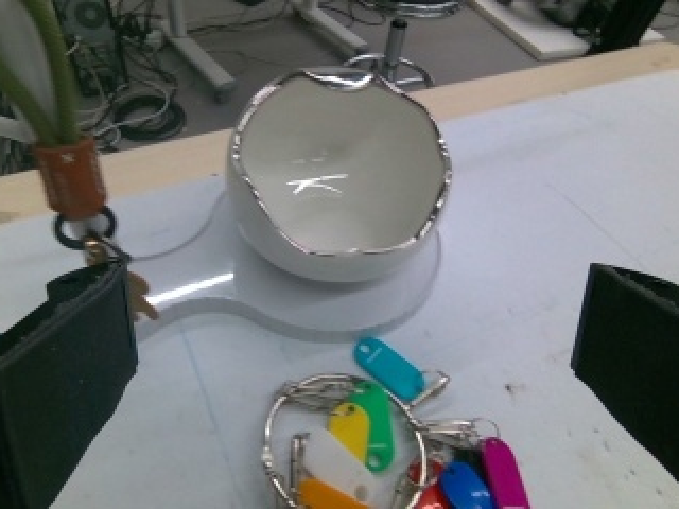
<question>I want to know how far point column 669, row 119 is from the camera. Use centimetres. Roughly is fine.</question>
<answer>About 52 centimetres.</answer>
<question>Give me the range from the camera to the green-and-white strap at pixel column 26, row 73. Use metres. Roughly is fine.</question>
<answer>About 0.15 metres.</answer>
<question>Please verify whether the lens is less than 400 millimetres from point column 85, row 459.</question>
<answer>Yes.</answer>
